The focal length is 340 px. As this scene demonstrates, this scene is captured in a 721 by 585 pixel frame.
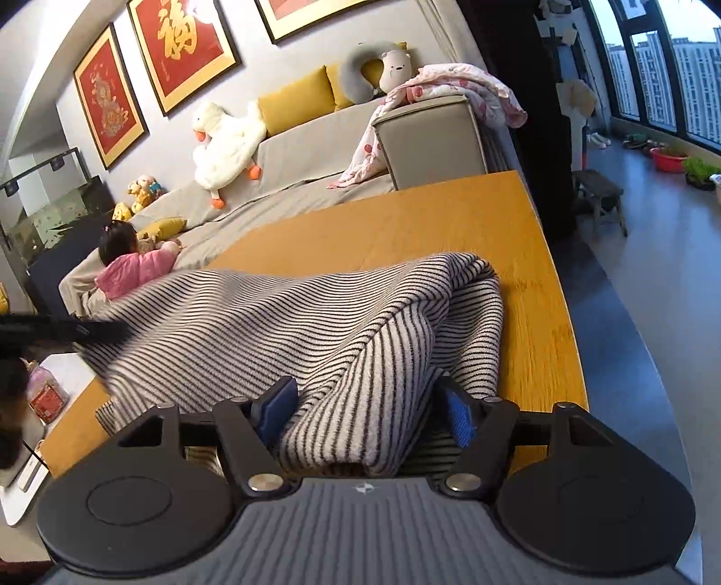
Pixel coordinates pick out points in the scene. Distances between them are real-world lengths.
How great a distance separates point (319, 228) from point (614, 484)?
1.651 feet

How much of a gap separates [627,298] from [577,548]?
1149mm

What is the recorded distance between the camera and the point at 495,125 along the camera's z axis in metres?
0.807

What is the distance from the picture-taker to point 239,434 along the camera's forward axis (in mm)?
74

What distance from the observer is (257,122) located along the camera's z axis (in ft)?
4.933

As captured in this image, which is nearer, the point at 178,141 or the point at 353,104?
the point at 353,104

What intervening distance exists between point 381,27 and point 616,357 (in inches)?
64.02

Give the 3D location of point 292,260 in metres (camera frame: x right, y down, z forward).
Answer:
(-0.094, -0.057, 0.423)

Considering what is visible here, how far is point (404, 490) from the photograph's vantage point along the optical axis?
0.181 ft

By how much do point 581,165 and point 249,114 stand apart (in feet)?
5.608

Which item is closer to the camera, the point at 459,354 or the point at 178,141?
the point at 459,354

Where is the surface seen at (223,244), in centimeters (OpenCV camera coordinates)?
(-49.3, -21.1, 107.6)

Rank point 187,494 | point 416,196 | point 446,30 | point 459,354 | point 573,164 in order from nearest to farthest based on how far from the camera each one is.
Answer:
point 187,494, point 459,354, point 416,196, point 446,30, point 573,164

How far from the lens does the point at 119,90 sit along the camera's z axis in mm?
1566

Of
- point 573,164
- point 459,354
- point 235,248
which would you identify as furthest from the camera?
point 573,164

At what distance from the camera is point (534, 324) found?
190mm

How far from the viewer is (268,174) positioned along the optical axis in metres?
1.498

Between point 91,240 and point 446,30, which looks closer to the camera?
point 446,30

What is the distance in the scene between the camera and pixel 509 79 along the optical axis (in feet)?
2.991

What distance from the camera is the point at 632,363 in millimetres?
668

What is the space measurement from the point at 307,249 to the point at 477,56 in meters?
1.006

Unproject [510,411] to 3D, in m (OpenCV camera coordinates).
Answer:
(0.041, 0.030, 0.084)

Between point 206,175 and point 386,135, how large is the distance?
1241 millimetres
